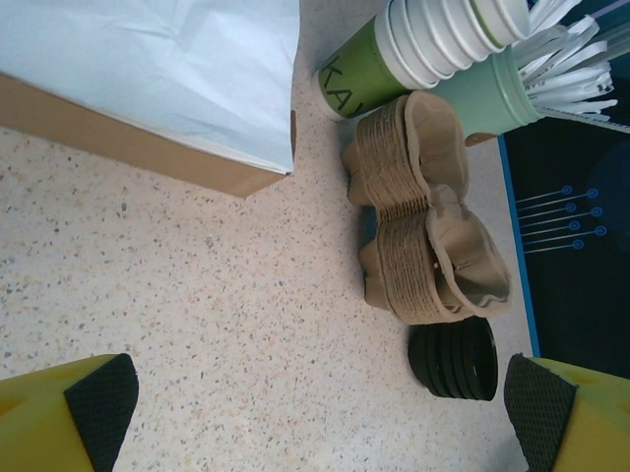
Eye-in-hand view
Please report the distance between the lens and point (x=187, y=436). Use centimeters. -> Approx. 24.7 centimeters.
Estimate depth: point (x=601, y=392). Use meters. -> Approx. 0.069 meters.
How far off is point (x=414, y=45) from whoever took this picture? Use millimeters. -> Approx. 309 millimeters.
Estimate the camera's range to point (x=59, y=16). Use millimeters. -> Approx. 188 millimeters.
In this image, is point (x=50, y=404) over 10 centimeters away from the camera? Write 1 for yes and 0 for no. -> 0
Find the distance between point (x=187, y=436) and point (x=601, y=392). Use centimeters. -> Approx. 24.5 centimeters.
